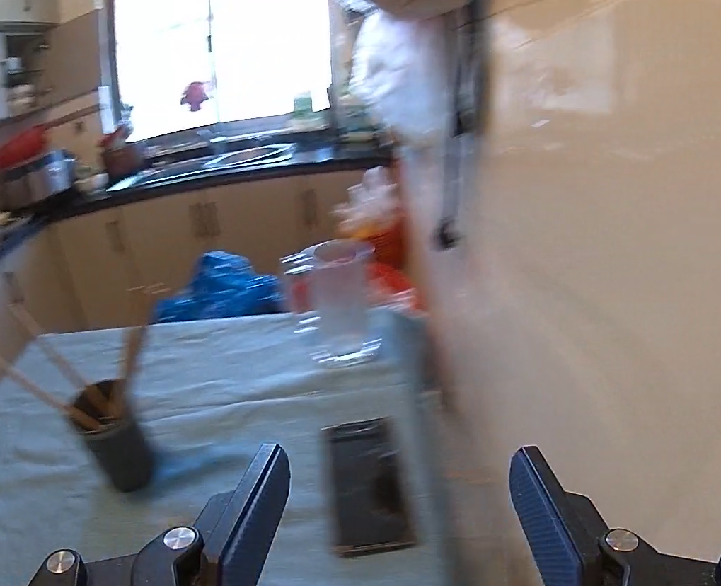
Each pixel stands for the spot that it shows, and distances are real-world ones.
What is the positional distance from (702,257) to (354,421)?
0.40 meters

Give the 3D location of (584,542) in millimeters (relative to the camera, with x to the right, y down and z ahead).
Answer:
(44, 48, 67)

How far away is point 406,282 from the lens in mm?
1031

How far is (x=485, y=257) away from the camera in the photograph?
1.953 feet

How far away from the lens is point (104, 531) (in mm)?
348

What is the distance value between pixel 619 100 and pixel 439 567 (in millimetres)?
399

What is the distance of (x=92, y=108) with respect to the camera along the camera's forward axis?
1.75 m

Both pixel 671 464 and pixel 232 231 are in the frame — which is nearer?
pixel 671 464

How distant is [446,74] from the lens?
60.3cm

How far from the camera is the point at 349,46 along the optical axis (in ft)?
5.58

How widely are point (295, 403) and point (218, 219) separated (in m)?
1.19

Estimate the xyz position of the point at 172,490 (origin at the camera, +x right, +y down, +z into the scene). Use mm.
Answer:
(-208, 205, 403)

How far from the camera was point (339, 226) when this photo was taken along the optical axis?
1589 mm

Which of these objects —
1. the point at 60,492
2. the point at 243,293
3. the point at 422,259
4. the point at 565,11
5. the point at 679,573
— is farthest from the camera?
the point at 422,259

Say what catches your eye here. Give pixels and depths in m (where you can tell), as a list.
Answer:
- holder (120, 452): 0.374 m
- clear plastic jug (339, 303)

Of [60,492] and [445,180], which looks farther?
[445,180]

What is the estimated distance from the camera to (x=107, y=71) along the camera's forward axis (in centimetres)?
171.3

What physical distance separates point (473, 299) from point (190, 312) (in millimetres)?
690
